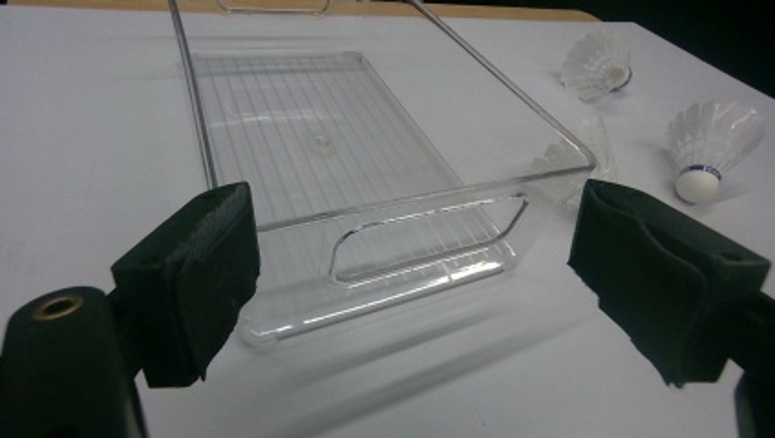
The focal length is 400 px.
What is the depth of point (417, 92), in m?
0.343
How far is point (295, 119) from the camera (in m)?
0.279
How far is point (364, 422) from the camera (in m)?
0.155
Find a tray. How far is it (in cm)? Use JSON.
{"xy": [302, 66], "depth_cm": 33.3}
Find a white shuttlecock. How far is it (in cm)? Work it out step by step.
Location: (717, 130)
Endpoints: (676, 181), (738, 104)
Span in the image = sqrt((738 - 676)**2 + (181 - 104)**2) = 99 px
True span ~ 7.7 cm
Depth = focal length * true span / span in the image = 400 * 7.7 / 99 = 31.1 cm
